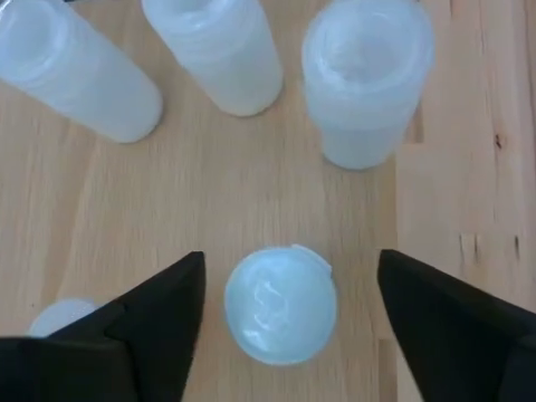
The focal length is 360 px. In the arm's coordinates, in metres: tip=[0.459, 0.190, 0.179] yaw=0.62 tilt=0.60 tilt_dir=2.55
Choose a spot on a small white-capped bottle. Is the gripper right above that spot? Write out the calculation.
Small white-capped bottle: pixel (49, 55)
Going straight down, the gripper lands at: (291, 267)
Gap right in the picture: about -0.071 m
Gap up in the picture: about 0.066 m
Picture right, in the arm's axes = (cos(yaw), sin(yaw)) = (cos(0.62), sin(0.62)) = (0.814, 0.581)
Picture up, in the arm's axes = (-sin(yaw), cos(yaw)) = (-0.581, 0.814)
Move = gap right * picture right + gap up * picture up = -0.071 * (0.814, 0.581) + 0.066 * (-0.581, 0.814) = (-0.096, 0.012) m
Target = tip + move = (0.459, 0.190) + (-0.096, 0.012) = (0.363, 0.202) m
Distance to move = sqrt((-0.096)^2 + 0.012^2) = 0.097 m
Lined up (within 0.02 m)? 0.097 >= 0.02, so no
